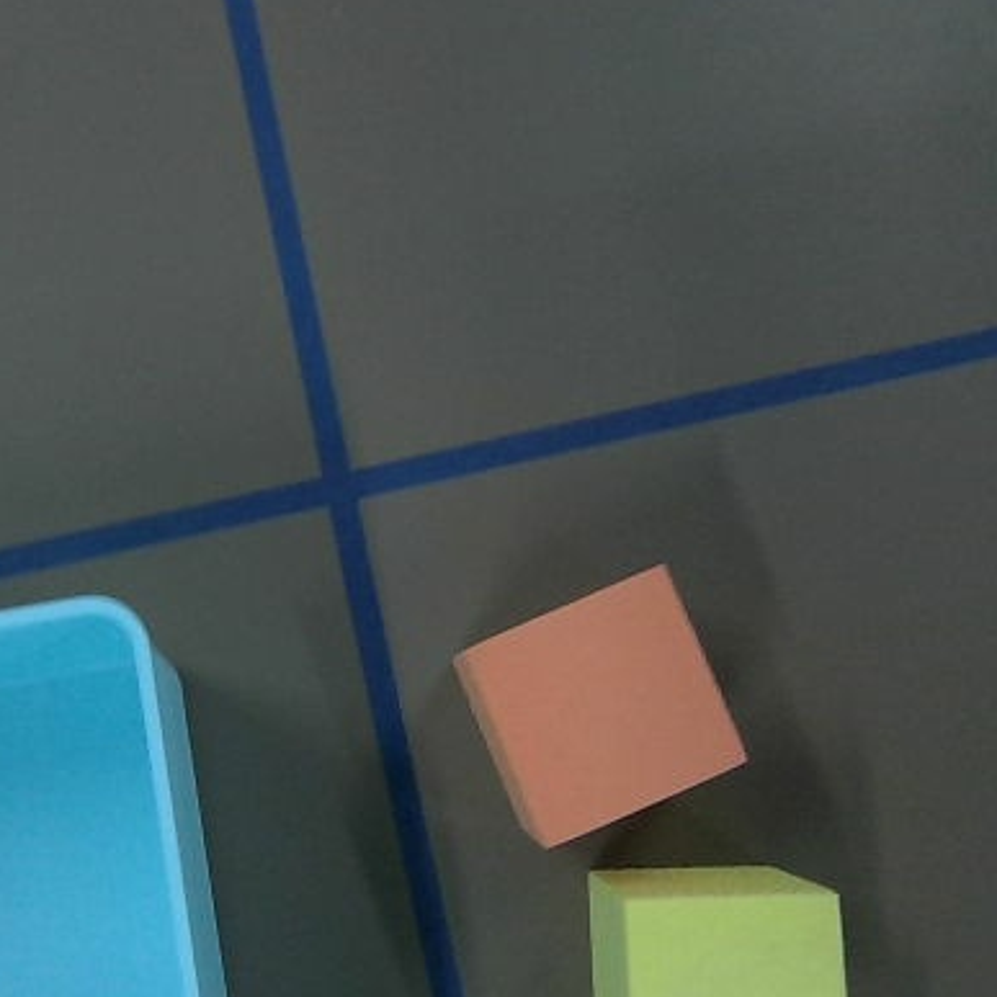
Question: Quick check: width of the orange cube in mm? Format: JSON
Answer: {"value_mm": 67}

